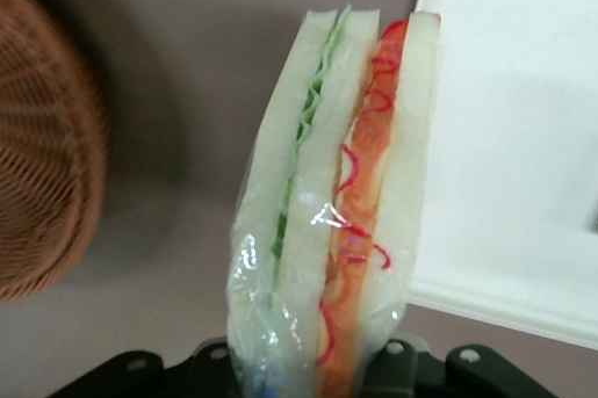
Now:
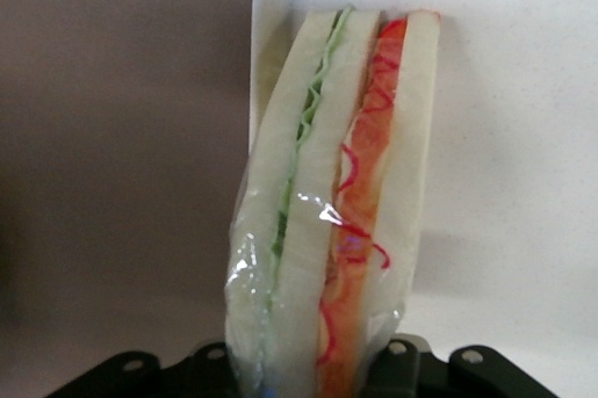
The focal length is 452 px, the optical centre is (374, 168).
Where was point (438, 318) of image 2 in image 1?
[475, 213]
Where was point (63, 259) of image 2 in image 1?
[227, 165]
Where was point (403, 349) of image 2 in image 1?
on the gripper
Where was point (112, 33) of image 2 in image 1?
hidden
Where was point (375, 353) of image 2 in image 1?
on the gripper
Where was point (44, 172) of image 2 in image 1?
[232, 104]
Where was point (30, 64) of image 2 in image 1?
[245, 34]
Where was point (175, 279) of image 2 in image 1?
hidden
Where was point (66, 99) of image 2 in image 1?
[263, 58]
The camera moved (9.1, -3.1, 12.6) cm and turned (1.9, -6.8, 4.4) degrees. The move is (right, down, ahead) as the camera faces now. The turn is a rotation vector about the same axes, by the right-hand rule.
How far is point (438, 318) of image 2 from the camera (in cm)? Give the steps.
Same point in image 1: (475, 213)
Lens distortion: small
Corrected for the turn = (475, 213) rotated by (-1.9, 6.8, -4.4) degrees = (538, 220)
Disparity in x = 538 − 438 = 100 px
Pixels from centre = 538 − 374 = 164 px
Depth = (focal length × move right − pixels from centre × move ahead) ÷ disparity = (452 × 9.1 − 164 × 12.6) ÷ 100 = (4113.2 − 2066.4) ÷ 100 = 2046.8 ÷ 100 = 20.5 cm
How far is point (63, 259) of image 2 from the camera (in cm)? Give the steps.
Same point in image 1: (227, 165)
Lens distortion: small
Corrected for the turn = (227, 165) rotated by (-1.9, 6.8, -4.4) degrees = (285, 189)
Disparity in x = 285 − 63 = 222 px
Pixels from centre = 285 − 374 = -89 px
Depth = (focal length × move right − pixels from centre × move ahead) ÷ disparity = (452 × 9.1 − (-89) × 12.6) ÷ 222 = (4113.2 − (-1121.4)) ÷ 222 = 5234.6 ÷ 222 = 23.6 cm
